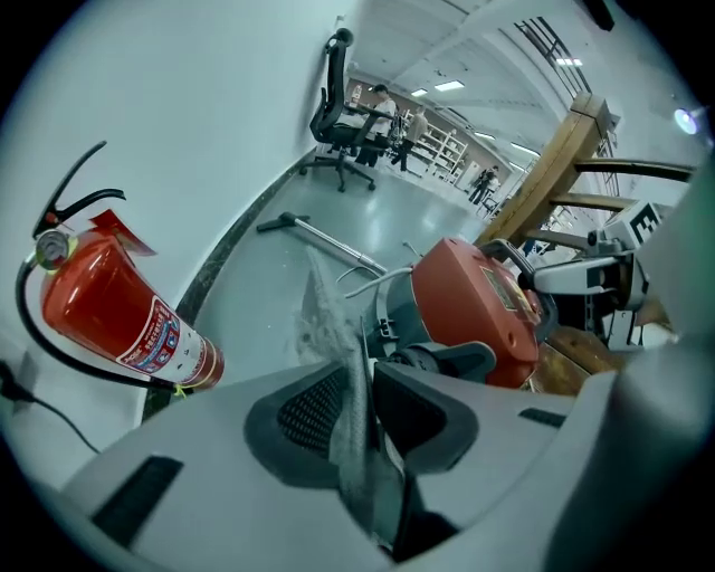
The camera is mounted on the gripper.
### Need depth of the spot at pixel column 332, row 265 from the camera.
68.9 centimetres

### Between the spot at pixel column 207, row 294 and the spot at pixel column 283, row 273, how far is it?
26.9 centimetres

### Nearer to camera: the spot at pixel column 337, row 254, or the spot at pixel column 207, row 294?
the spot at pixel column 207, row 294

